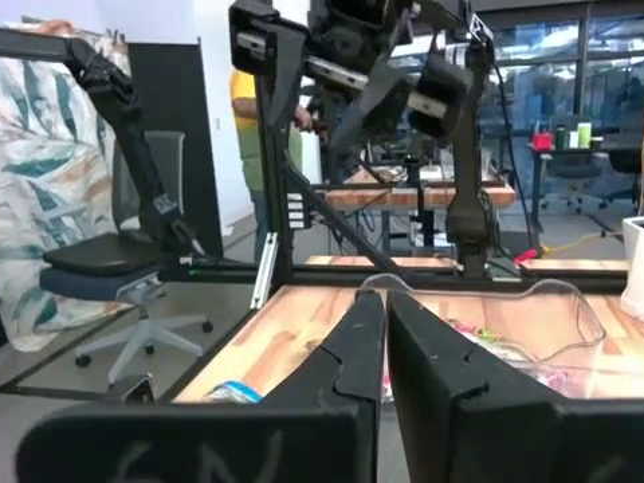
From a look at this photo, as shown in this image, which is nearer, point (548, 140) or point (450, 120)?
point (450, 120)

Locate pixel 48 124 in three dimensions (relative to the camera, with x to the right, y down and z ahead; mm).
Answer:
(-1574, -680, 2611)

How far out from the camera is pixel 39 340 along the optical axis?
2578 mm

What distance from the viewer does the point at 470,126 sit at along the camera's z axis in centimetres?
66.2

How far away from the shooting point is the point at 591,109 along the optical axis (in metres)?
4.302

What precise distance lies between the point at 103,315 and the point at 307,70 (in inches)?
116.29

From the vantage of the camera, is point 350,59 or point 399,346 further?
point 350,59

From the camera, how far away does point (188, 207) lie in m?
3.395

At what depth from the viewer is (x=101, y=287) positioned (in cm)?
189.3

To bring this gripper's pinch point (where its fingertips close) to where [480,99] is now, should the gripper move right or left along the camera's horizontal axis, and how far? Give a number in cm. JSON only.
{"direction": "right", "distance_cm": 21.5}

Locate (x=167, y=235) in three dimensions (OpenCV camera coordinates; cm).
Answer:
(-31.2, -1.3, 90.7)

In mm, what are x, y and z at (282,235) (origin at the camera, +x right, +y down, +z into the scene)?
(-74, -12, 849)

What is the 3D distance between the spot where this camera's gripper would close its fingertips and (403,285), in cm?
71.1

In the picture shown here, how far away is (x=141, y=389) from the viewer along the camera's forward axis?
47.8cm

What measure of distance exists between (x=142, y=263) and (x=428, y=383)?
6.716ft

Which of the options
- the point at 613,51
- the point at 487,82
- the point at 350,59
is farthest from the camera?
the point at 613,51

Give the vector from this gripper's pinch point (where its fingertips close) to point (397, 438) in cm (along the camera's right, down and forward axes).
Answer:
(5.9, 18.0, 32.7)

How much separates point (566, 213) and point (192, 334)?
3815mm

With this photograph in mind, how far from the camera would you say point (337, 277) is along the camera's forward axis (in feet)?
2.818

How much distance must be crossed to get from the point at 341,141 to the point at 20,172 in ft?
9.129

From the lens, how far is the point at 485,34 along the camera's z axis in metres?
0.610

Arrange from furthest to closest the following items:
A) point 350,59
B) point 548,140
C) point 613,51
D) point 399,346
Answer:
1. point 613,51
2. point 548,140
3. point 350,59
4. point 399,346

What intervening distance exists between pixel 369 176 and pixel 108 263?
1240 mm

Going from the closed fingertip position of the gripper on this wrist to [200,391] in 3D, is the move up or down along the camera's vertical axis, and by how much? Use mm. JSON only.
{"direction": "down", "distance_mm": 164}

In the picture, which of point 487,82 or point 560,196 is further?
point 560,196

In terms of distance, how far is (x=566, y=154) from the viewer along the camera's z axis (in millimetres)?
3839

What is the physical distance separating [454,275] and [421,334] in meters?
0.775
